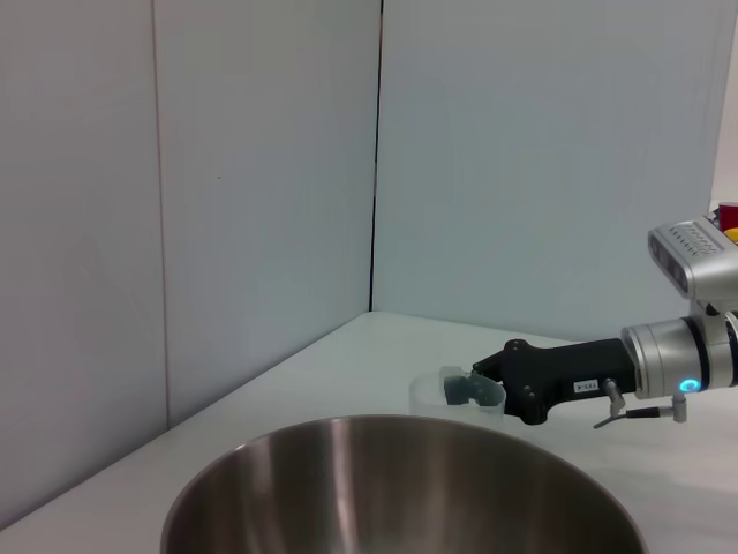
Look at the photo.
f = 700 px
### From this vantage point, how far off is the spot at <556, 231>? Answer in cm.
about 86.2 cm

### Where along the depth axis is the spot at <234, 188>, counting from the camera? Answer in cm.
about 66.3 cm

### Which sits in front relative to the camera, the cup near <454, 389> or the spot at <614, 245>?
the cup near <454, 389>

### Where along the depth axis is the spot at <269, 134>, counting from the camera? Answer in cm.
about 70.1 cm

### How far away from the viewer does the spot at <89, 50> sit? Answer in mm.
about 489 mm

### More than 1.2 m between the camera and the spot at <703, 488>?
no

